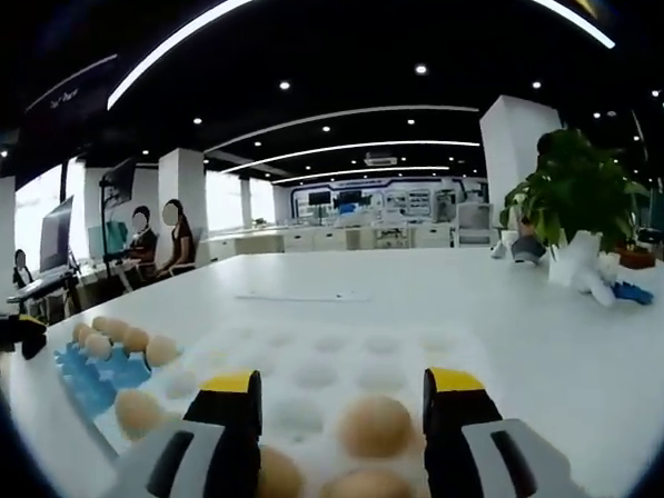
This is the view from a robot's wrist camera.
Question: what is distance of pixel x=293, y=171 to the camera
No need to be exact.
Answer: Its depth is about 603 cm.

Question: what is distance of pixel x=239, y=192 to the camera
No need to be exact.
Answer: Its depth is about 638 cm.

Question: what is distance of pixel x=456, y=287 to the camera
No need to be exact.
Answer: Its depth is about 44 cm.

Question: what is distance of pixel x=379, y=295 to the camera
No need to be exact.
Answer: Its depth is about 45 cm.

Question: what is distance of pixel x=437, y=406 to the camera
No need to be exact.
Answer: Its depth is about 7 cm.

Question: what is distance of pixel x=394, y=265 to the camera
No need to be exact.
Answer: Its depth is about 70 cm.

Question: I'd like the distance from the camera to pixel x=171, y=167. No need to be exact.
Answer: Somewhere near 366 cm.

